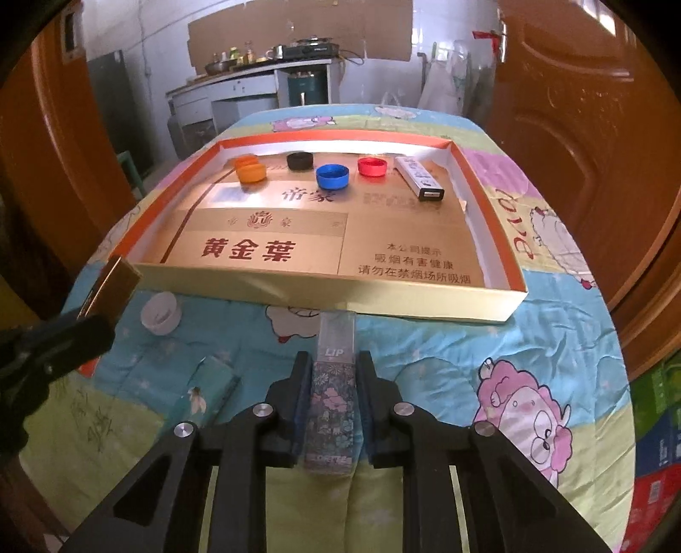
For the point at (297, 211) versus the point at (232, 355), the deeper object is the point at (297, 211).
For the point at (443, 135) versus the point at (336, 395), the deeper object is the point at (443, 135).
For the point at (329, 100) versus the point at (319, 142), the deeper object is the point at (329, 100).
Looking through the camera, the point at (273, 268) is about 7.0 inches away.
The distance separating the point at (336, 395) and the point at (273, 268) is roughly 4.1 inches.
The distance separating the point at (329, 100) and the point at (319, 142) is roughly 55.1 inches.
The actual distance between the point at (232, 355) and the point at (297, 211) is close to 4.9 inches.
